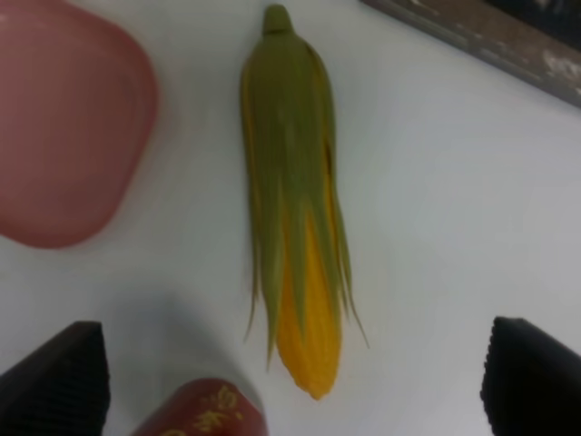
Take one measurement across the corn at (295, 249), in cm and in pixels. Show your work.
Physical size ≈ 20.4 cm
Edges: (263, 21), (316, 398)
Size in the image = sqrt((316 - 263)^2 + (398 - 21)^2) = 381 px
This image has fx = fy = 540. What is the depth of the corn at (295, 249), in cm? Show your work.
Depth = focal length * physical size / size in the image = 540 * 20.4 / 381 = 28.9 cm
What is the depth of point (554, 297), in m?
0.285
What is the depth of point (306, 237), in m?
0.270
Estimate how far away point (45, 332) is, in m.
0.323
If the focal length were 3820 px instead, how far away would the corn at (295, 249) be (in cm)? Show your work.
Depth = focal length * physical size / size in the image = 3820 * 20.4 / 381 = 204.5 cm
